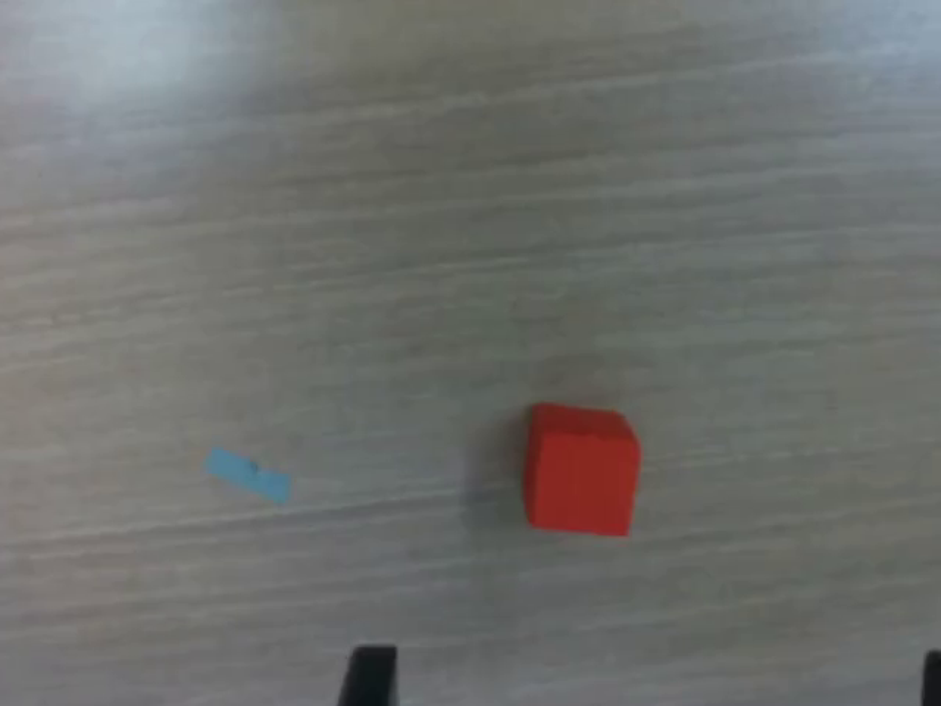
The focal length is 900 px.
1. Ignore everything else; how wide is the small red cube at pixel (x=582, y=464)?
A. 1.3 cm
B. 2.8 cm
B
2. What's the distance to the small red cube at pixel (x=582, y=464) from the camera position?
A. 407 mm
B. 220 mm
B
